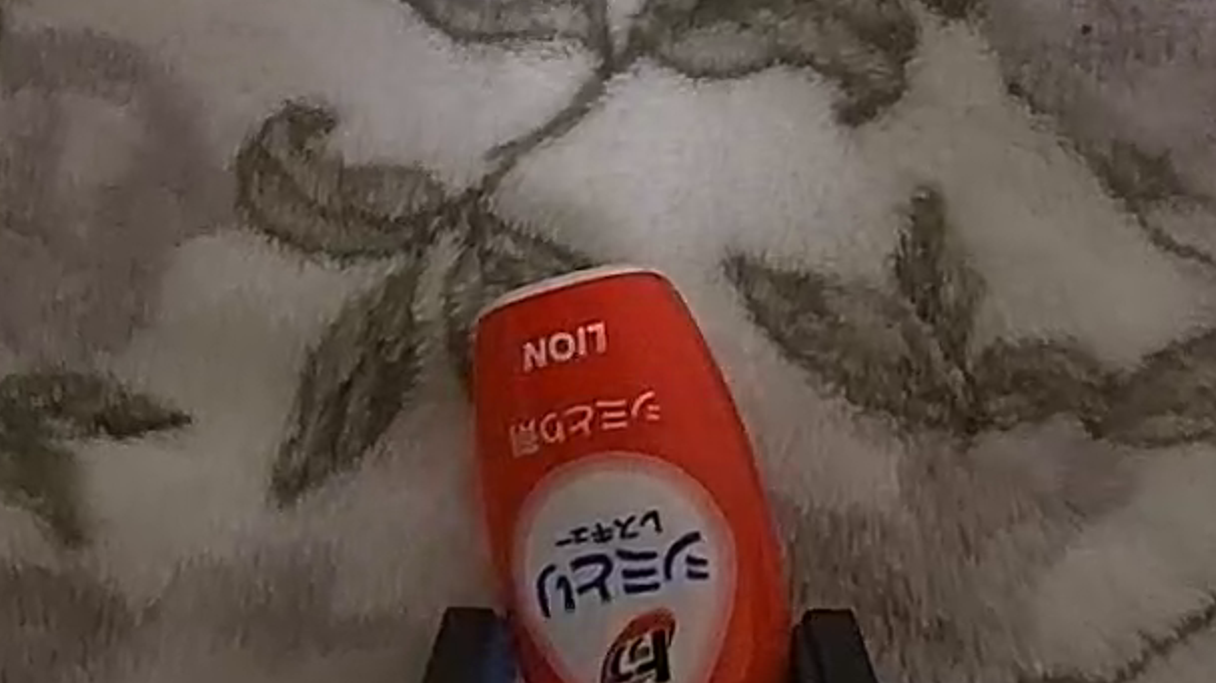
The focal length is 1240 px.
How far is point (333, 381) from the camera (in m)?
0.13
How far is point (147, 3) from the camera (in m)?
0.14
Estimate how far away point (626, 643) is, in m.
0.11
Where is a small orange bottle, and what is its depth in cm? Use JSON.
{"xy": [622, 479], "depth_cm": 11.2}
